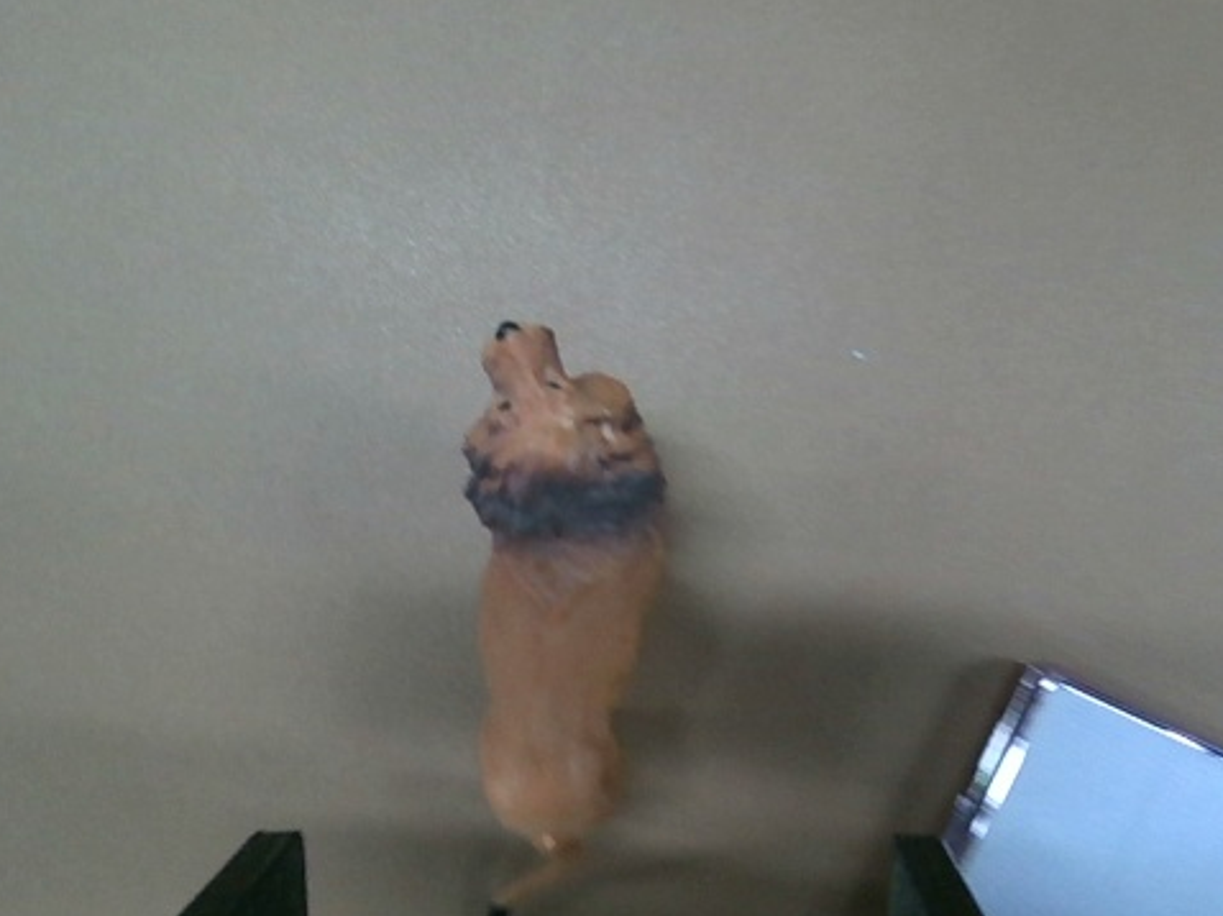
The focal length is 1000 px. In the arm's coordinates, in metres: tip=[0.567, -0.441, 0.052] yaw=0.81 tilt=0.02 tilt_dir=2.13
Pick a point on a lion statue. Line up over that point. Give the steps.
Lion statue: pixel (561, 600)
Spot straight below the gripper: (606, 812)
Gap right in the picture ≈ -0.005 m
Gap up in the picture ≈ 0.042 m
Picture right, in the arm's axes = (cos(yaw), sin(yaw)) = (cos(0.81), sin(0.81)) = (0.689, 0.724)
Picture up, in the arm's axes = (-sin(yaw), cos(yaw)) = (-0.724, 0.689)
Move = gap right * picture right + gap up * picture up = -0.005 * (0.689, 0.724) + 0.042 * (-0.724, 0.689) = (-0.034, 0.025) m
New position = tip + move = (0.567, -0.441) + (-0.034, 0.025) = (0.533, -0.416) m
Length of the move = sqrt((-0.034)^2 + 0.025^2) = 0.042 m
Lined up before the move (within 0.02 m)? 0.042 >= 0.02, so no
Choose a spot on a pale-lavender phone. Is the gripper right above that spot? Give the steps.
Pale-lavender phone: pixel (1142, 855)
Spot straight below the gripper: (606, 812)
Gap right in the picture ≈ 0.112 m
Gap up in the picture ≈ -0.022 m
Picture right, in the arm's axes = (cos(yaw), sin(yaw)) = (cos(0.81), sin(0.81)) = (0.689, 0.724)
Picture up, in the arm's axes = (-sin(yaw), cos(yaw)) = (-0.724, 0.689)
Move = gap right * picture right + gap up * picture up = 0.112 * (0.689, 0.724) + (-0.022) * (-0.724, 0.689) = (0.093, 0.066) m
New position = tip + move = (0.567, -0.441) + (0.093, 0.066) = (0.660, -0.375) m
Length of the move = sqrt(0.093^2 + 0.066^2) = 0.114 m
Lined up (within 0.02 m)? 0.114 >= 0.02, so no
